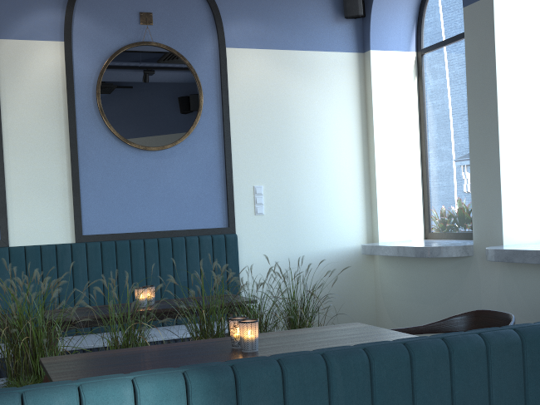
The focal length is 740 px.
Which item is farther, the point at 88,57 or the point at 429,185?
the point at 429,185

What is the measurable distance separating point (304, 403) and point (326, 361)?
11cm

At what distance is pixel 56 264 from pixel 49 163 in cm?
76

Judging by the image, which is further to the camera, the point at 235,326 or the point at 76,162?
the point at 76,162

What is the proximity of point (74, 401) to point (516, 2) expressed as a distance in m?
4.56

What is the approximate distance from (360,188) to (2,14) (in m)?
3.24

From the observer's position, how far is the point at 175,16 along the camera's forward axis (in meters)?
5.97

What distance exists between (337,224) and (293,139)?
32.9 inches

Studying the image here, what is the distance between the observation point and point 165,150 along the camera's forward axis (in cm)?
590

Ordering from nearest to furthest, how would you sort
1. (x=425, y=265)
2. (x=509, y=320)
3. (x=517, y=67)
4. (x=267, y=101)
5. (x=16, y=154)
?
(x=509, y=320), (x=517, y=67), (x=16, y=154), (x=425, y=265), (x=267, y=101)

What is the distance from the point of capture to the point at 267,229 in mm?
6203

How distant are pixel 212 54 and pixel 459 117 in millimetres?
2112

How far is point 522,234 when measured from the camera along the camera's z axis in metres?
5.06

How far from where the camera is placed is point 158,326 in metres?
5.73

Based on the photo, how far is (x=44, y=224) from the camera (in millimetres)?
5511

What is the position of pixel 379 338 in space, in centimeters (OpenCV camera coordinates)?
(44, 55, 297)

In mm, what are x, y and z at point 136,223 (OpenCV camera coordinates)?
(-1051, 164, 5782)

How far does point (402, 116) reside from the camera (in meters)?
6.63

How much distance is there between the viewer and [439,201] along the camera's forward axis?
6.49m

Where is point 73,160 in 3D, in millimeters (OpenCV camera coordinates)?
(-1494, -321, 5592)

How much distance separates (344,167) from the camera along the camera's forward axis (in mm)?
6507

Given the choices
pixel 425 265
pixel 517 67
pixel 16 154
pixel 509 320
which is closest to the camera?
pixel 509 320

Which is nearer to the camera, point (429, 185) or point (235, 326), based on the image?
point (235, 326)
